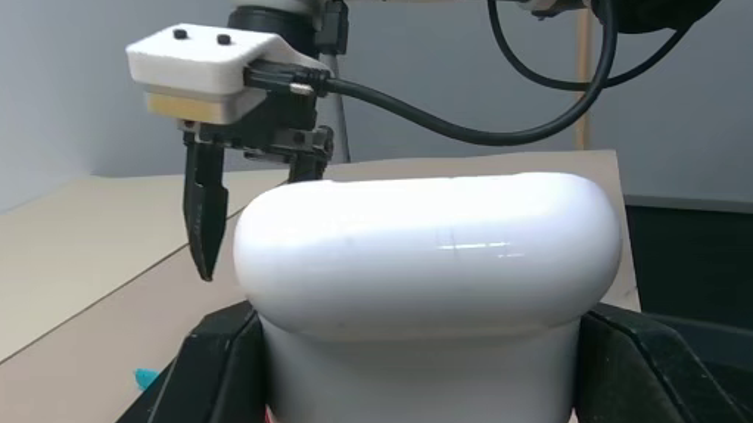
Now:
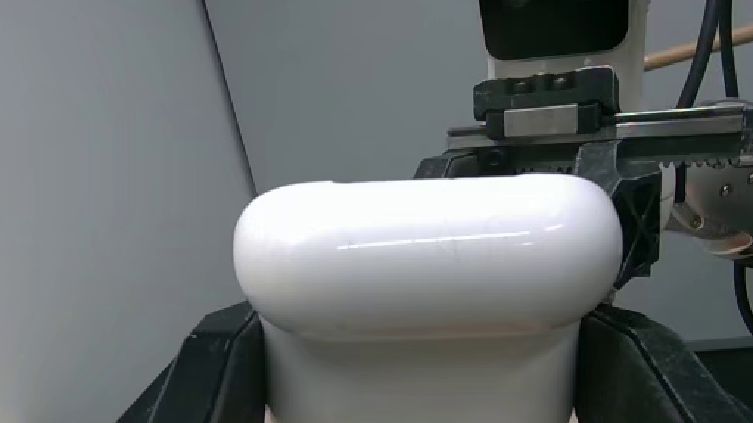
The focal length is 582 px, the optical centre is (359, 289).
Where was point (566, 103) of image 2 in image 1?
out of view
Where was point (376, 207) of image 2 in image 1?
moved
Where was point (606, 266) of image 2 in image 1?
on the gripper
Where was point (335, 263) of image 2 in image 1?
moved
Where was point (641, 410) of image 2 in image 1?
on the gripper
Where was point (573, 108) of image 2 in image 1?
out of view
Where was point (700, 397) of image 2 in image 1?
on the gripper
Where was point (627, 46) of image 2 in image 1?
out of view
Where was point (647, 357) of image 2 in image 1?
on the gripper
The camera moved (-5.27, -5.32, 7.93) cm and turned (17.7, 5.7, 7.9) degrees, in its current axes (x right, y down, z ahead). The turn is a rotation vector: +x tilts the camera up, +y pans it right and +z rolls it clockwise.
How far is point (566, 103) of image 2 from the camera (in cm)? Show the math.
In image 1: out of view, so can't triangulate
Depth by eye ≈ 14.5 cm
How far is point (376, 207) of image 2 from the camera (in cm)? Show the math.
In image 1: it moved, so can't triangulate
Depth by eye ≈ 7.4 cm
